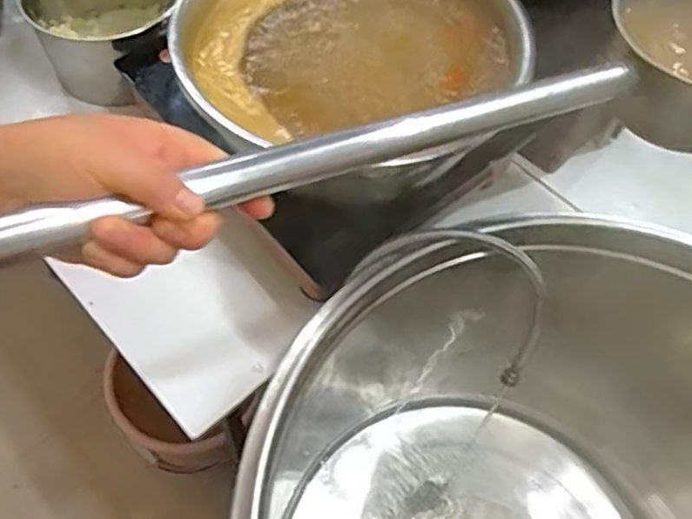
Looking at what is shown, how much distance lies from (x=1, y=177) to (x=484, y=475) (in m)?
0.997

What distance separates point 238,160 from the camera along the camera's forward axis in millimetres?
343

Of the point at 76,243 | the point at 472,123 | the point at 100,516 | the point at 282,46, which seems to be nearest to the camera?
the point at 76,243

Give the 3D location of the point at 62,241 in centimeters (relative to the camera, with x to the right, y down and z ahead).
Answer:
(-13.3, -0.8, 29.8)

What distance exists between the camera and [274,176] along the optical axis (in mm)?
353

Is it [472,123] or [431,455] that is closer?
[472,123]

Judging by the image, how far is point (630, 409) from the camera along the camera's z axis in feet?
3.442

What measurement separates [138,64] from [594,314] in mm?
755

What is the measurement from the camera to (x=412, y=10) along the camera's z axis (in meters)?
0.736

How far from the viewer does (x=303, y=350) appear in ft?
1.924

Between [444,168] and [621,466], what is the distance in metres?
0.657

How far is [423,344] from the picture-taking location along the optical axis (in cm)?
101.3

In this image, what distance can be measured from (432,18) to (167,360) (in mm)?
475

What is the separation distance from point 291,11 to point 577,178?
1.439 feet

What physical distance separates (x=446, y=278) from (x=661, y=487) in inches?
18.20

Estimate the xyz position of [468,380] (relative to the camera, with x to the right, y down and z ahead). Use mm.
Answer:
(197, 196, 1075)

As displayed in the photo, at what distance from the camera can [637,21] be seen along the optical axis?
1.812 feet

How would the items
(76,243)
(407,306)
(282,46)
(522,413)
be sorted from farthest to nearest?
1. (522,413)
2. (407,306)
3. (282,46)
4. (76,243)

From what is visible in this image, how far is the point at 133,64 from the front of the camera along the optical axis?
0.829 metres

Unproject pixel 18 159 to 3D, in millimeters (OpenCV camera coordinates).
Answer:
(-151, -46, 293)

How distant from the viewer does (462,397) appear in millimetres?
1099

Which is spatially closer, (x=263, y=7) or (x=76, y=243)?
(x=76, y=243)
